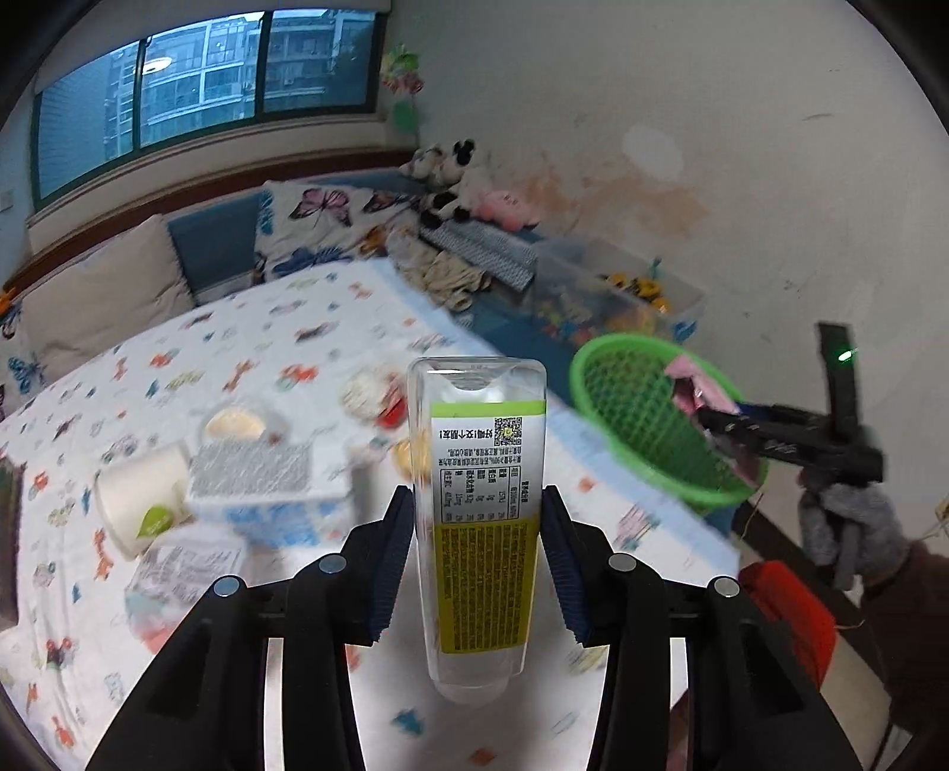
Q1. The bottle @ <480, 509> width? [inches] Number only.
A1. 1.5

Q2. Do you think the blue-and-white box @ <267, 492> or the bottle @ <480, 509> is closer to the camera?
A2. bottle

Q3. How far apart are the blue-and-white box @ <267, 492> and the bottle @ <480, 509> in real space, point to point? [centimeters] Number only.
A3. 13.8

